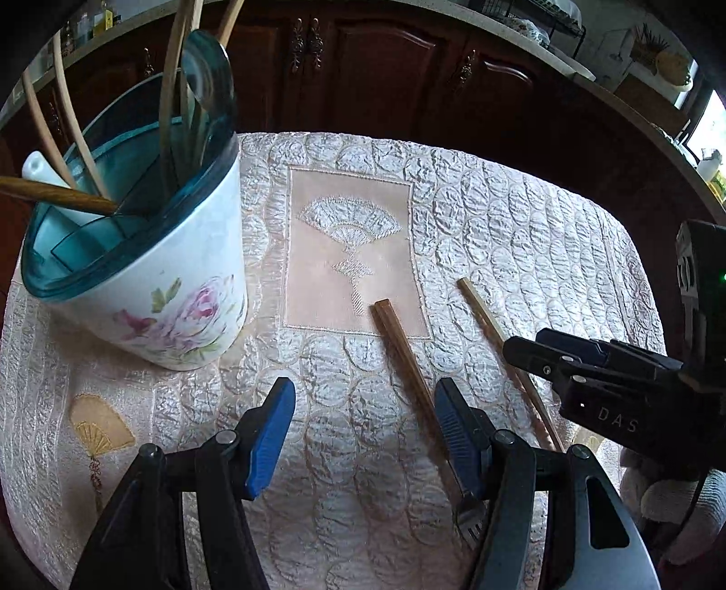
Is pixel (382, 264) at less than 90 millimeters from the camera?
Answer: no
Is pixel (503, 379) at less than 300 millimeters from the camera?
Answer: yes
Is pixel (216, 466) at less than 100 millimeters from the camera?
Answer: yes
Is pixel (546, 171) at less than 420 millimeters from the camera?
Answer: no
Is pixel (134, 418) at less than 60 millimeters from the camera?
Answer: no
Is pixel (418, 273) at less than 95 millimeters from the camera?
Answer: no
